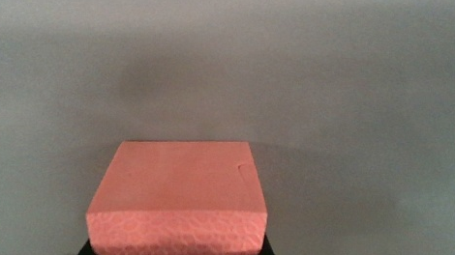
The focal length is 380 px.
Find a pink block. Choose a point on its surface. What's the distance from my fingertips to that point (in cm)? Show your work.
Where the fingertips would meet: pixel (181, 250), depth ~ 16.4 cm
Pink block: pixel (177, 212), depth ~ 12.2 cm
Forward = object depth - fingertip depth = 12.2 - 16.4 = -4.2 cm
Right of the fingertips ~ 0.1 cm
Down from the fingertips ~ -2.8 cm
Total distance = sqrt(forward**2 + right**2 + down**2) = sqrt((-4.2)**2 + 0.1**2 + (-2.8)**2) = 5.0 cm
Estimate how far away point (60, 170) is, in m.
0.18
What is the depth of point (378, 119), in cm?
17.4
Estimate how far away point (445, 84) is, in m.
0.17
